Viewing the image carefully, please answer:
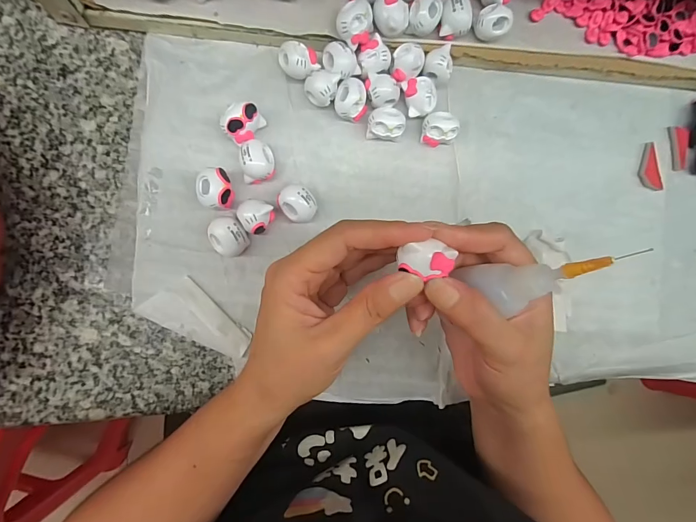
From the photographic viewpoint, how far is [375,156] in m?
0.261

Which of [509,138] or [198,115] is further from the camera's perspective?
[509,138]

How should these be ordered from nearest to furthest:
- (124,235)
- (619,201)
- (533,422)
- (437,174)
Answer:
(533,422) < (124,235) < (437,174) < (619,201)

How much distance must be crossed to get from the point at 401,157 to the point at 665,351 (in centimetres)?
27.2

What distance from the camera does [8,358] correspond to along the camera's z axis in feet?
0.728

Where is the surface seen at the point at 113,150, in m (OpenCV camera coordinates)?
(-0.149, -0.070, 0.234)

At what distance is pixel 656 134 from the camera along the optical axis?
0.300 meters

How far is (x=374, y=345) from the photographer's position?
0.849 feet

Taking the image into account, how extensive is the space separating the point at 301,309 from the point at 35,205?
0.615 feet

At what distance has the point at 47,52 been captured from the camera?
0.751 feet

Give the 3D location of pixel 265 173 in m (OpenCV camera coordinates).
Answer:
(-0.052, -0.056, 0.233)

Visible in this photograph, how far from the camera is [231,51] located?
24.6 centimetres

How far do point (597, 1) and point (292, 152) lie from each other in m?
0.249

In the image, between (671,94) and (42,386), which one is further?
(671,94)

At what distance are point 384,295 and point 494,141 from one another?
178 millimetres

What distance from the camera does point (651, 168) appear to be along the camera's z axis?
0.297m

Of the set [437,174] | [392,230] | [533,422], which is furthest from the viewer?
[437,174]

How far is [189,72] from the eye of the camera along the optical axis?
23.7 centimetres

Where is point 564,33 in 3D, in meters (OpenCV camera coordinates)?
(0.160, -0.168, 0.272)

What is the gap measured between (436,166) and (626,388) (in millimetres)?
2288

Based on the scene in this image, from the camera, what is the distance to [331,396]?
25.2 cm

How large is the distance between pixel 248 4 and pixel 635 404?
2.520 metres

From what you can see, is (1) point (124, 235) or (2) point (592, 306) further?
(2) point (592, 306)
